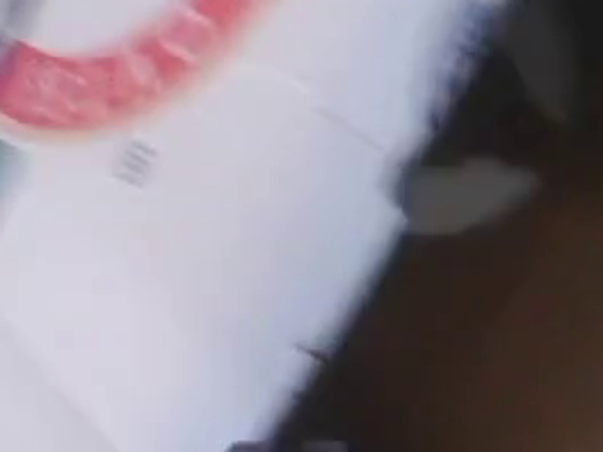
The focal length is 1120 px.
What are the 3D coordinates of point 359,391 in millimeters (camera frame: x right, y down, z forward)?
(17, 49, 331)

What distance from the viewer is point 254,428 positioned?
19.0cm

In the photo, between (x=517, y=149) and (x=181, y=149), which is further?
(x=517, y=149)

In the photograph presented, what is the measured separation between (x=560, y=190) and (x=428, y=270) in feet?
0.15

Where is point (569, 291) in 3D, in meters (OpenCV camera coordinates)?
(0.072, 0.018, 0.305)

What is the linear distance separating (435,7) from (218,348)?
7.0cm

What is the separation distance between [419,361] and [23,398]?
134mm

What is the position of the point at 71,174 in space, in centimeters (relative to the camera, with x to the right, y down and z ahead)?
(-4.8, -1.1, 23.6)

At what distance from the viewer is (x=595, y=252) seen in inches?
11.99

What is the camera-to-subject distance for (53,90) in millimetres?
248

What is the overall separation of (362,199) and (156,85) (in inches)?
2.38

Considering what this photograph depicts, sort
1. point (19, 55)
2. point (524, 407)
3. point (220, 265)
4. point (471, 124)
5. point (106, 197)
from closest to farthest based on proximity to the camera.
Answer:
point (220, 265) < point (106, 197) < point (19, 55) < point (524, 407) < point (471, 124)

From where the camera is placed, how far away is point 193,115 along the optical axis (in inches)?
8.61

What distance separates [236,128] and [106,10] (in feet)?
0.18

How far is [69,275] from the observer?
8.95 inches

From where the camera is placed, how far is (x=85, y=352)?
8.60 inches

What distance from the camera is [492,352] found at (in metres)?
0.31

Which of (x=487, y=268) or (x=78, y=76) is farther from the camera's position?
(x=487, y=268)

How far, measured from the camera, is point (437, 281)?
0.33 m

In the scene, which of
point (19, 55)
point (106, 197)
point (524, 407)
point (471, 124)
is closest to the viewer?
point (106, 197)

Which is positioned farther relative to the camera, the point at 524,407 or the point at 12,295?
the point at 524,407

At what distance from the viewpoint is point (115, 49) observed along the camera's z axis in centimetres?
23.9

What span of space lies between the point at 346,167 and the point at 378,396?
148mm
